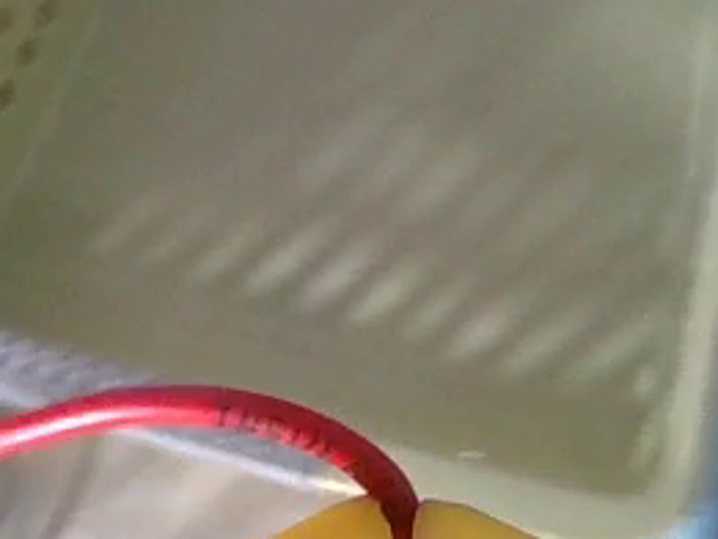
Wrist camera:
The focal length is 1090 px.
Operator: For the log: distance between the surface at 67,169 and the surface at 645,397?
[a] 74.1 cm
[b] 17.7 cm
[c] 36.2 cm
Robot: b
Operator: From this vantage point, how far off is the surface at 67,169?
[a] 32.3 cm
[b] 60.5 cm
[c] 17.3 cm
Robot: a
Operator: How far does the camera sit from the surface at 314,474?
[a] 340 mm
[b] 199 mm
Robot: b
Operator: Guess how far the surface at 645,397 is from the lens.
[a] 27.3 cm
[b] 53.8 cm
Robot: a
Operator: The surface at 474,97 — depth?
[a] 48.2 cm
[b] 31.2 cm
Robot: b
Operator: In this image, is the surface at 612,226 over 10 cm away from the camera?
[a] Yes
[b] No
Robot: a
